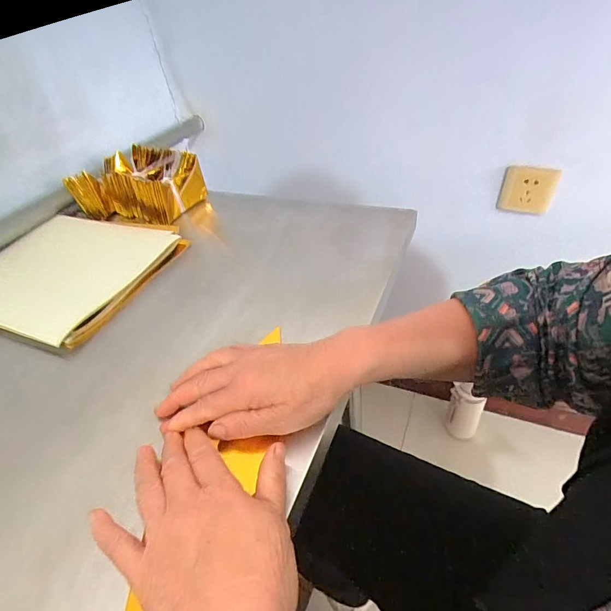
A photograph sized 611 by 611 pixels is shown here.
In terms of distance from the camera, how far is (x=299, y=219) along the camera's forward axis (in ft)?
1.841

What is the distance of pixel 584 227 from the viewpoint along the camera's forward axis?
729 mm

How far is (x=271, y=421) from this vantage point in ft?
0.974

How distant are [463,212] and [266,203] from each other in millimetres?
420

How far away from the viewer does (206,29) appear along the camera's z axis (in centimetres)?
65.8

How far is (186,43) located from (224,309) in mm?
594

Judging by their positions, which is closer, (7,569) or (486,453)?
(7,569)

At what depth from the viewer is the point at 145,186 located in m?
0.550

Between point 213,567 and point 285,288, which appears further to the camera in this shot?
point 285,288

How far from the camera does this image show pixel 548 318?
1.037 ft

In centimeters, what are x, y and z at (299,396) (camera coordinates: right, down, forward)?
(-0.5, 6.9, 29.4)

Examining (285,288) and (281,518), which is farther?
(285,288)

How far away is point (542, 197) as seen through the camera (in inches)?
27.73

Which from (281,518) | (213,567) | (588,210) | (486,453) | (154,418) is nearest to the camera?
(213,567)

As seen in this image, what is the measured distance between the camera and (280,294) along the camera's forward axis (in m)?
0.453

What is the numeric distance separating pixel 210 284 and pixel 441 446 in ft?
2.885

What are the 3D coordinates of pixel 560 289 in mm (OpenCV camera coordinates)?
(208, -13, 315)

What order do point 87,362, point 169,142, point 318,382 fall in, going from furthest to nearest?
1. point 169,142
2. point 87,362
3. point 318,382

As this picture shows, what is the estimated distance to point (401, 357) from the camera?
0.315 meters

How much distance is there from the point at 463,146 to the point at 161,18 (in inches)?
23.46

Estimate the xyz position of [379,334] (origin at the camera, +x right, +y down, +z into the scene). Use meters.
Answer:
(0.063, 0.025, 0.332)

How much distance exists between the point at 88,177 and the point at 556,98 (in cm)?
71.4

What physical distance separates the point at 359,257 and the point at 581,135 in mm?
458
